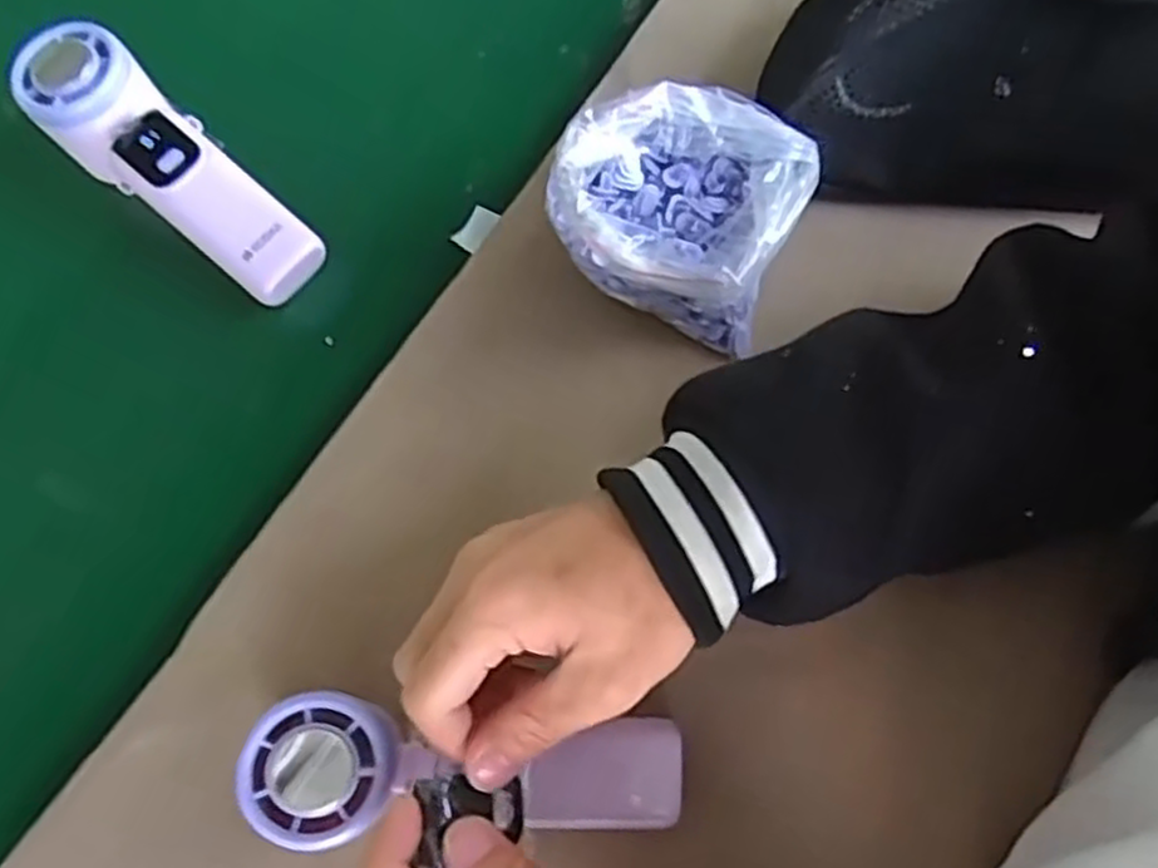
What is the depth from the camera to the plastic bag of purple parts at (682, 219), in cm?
40.9
